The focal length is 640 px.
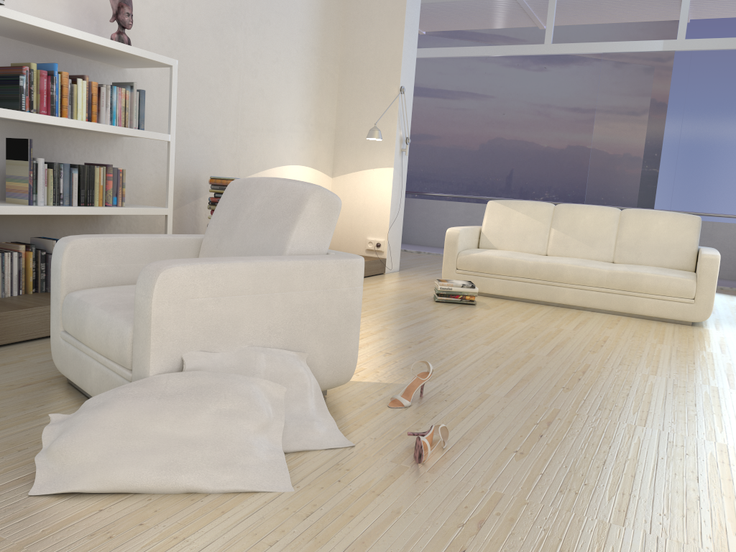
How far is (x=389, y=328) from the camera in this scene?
3.97 meters

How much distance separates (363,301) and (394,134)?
2275 millimetres

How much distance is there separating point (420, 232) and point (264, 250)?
8027 mm

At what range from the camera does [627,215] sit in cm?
560

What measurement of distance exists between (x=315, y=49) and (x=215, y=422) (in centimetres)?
511

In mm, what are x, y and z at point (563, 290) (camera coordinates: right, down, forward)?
(1612, 115, 5245)

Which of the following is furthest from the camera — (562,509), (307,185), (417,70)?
(417,70)

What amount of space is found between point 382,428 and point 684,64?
707 cm

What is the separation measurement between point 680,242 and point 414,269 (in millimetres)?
2818

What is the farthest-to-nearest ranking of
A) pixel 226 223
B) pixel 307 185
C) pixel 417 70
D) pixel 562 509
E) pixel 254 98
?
pixel 417 70
pixel 254 98
pixel 226 223
pixel 307 185
pixel 562 509

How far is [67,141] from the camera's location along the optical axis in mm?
3890

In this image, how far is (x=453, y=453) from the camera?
210cm

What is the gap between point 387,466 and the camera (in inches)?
77.2

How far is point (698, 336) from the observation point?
4476mm

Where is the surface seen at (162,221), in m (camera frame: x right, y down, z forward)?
(-1.51, -0.40, 4.68)

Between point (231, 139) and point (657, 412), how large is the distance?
12.7ft

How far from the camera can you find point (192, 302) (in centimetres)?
196

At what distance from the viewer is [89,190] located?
361 cm

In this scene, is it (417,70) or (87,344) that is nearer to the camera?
(87,344)

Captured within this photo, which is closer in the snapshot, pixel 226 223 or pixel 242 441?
pixel 242 441

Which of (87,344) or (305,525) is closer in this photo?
(305,525)

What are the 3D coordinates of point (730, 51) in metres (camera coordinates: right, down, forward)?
(4.14, -2.56, 7.28)

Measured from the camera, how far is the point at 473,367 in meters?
3.18
